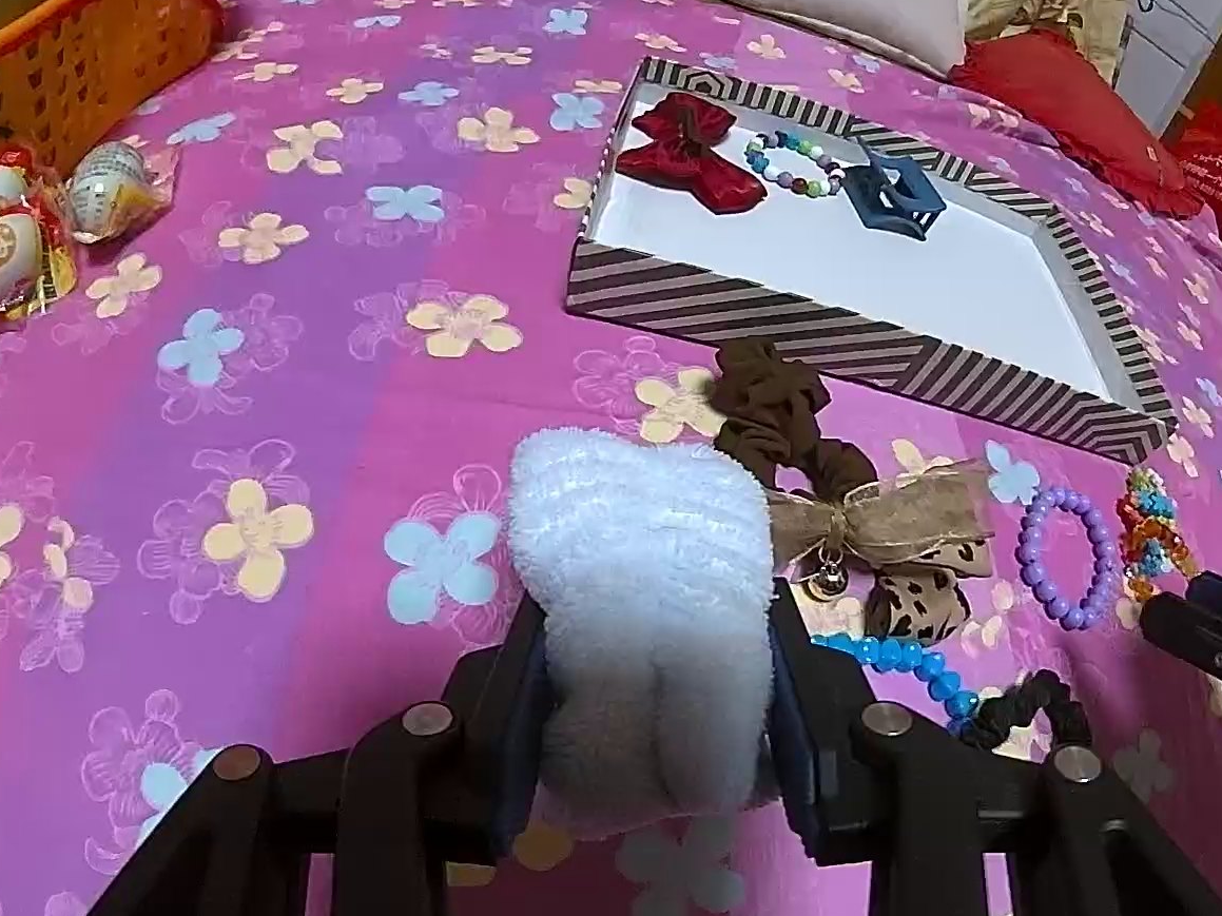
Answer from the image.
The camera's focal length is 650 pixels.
**Can I get the width of the fluffy white scrunchie? (Unit: inches)**
Maybe 1.4in.

**The red cushion seen at (1031, 72) — depth? (Unit: inches)**
Approximately 28.7in.

**Between the fluffy white scrunchie and the pink flowered bedspread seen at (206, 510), what's closest to the camera?**
The fluffy white scrunchie, by the look of it.

